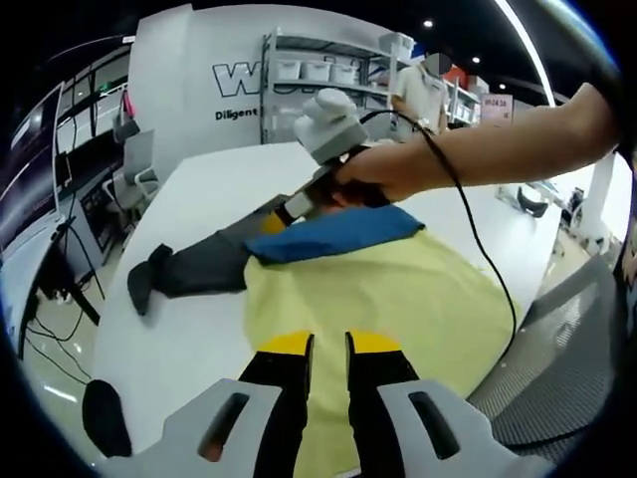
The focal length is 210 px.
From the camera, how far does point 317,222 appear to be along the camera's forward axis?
37.2cm

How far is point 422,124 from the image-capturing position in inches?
49.11

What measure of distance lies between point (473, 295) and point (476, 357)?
10.3 centimetres

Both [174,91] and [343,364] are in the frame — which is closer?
[343,364]

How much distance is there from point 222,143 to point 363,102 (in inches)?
82.29

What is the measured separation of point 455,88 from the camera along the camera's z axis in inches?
93.96

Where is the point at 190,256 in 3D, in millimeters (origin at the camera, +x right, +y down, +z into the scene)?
(-203, 27, 277)

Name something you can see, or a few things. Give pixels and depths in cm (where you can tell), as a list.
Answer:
- white table [199,339]: 17.9 cm
- grey mesh chair [568,359]
- dark grey sleeve [199,265]: 26.3 cm
- blue band [337,234]

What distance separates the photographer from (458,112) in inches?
108.71

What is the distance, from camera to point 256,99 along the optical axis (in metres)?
2.11

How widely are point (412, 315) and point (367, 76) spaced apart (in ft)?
11.20

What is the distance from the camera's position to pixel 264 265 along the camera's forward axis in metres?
0.27

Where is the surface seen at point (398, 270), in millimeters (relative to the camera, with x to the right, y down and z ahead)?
(106, 45, 283)

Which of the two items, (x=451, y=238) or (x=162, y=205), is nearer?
(x=451, y=238)

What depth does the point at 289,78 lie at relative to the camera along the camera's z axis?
1.69 metres

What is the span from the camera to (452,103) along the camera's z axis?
2591 millimetres

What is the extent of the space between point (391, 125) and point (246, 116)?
184.6 cm

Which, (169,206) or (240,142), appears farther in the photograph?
(240,142)
